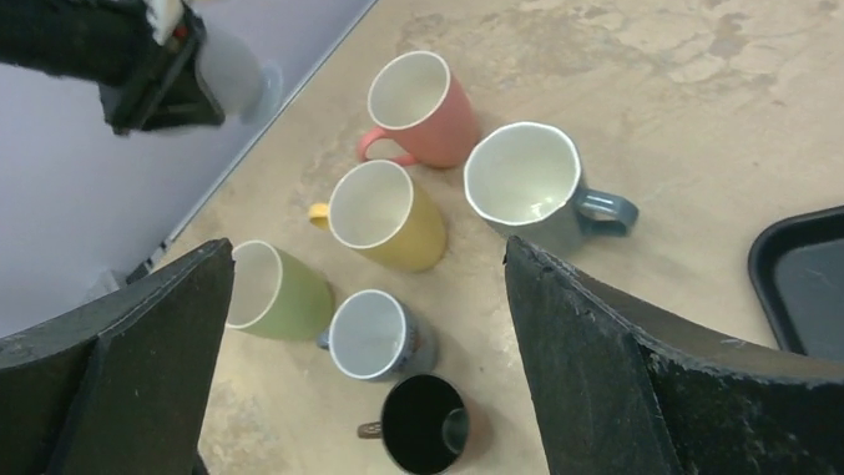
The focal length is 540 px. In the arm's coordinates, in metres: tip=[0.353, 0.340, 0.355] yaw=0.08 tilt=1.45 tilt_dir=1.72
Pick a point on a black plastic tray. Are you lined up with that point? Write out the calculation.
Black plastic tray: pixel (830, 276)
Where the gripper would land if lowered vertically: (590, 456)
Offset right in the image ~ 0.182 m
Offset up in the image ~ 0.094 m
Image right, in the arm's axes = (cos(yaw), sin(yaw)) = (cos(0.08), sin(0.08)) = (0.997, 0.080)
Image up, in the arm's axes = (-sin(yaw), cos(yaw)) = (-0.080, 0.997)
Move = offset right * image right + offset up * image up = 0.182 * (0.997, 0.080) + 0.094 * (-0.080, 0.997) = (0.174, 0.108) m
Goal = tip + move = (0.353, 0.340) + (0.174, 0.108) = (0.527, 0.448) m
Length of the move = sqrt(0.174**2 + 0.108**2) = 0.205 m
Lined up (within 0.02 m)? 0.205 >= 0.02, so no
